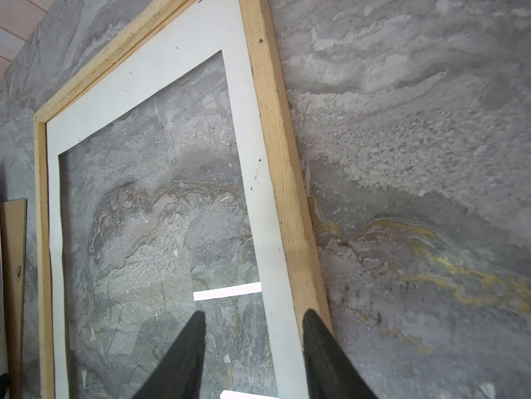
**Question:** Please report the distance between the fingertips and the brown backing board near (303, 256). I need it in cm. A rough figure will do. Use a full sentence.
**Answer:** The Euclidean distance from the gripper fingertips to the brown backing board near (303, 256) is 4 centimetres.

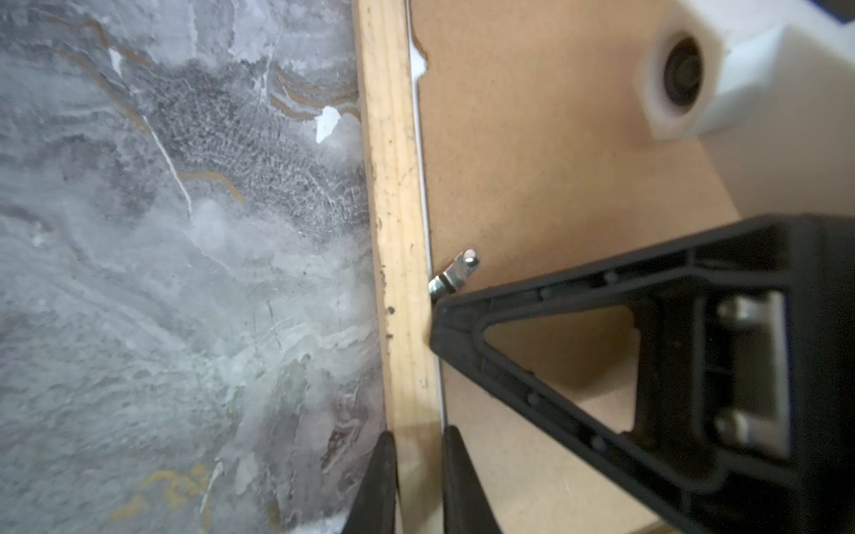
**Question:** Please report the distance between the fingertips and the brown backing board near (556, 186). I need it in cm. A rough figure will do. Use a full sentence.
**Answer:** The Euclidean distance from the gripper fingertips to the brown backing board near (556, 186) is 10 centimetres.

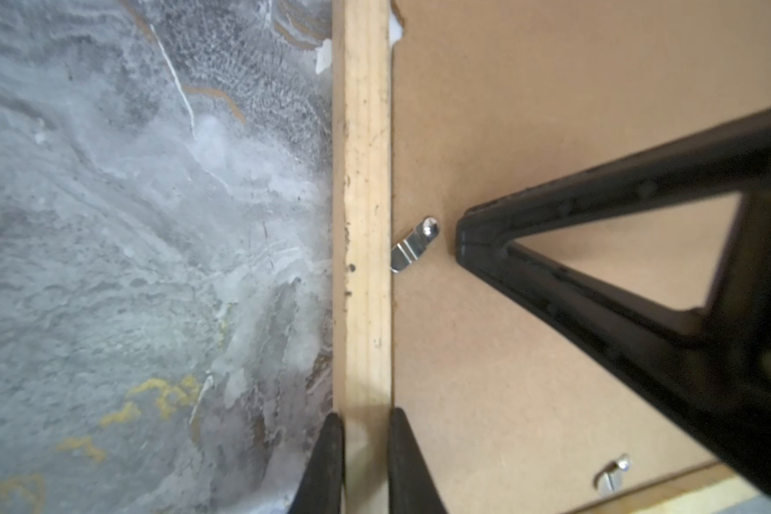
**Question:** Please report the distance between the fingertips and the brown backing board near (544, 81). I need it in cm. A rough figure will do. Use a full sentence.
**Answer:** The Euclidean distance from the gripper fingertips to the brown backing board near (544, 81) is 14 centimetres.

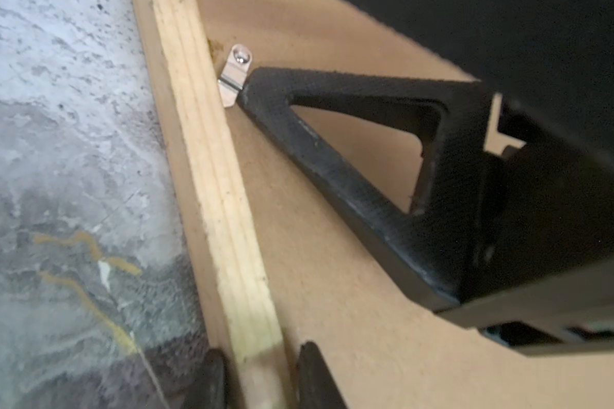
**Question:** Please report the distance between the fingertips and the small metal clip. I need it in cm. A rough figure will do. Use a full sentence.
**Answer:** The Euclidean distance from the gripper fingertips to the small metal clip is 8 centimetres.

